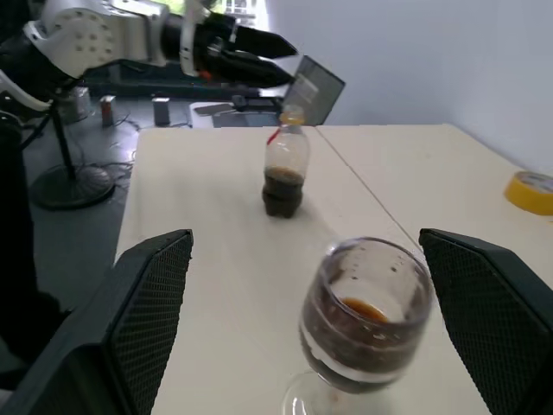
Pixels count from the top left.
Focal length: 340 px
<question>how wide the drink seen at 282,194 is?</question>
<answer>54mm</answer>
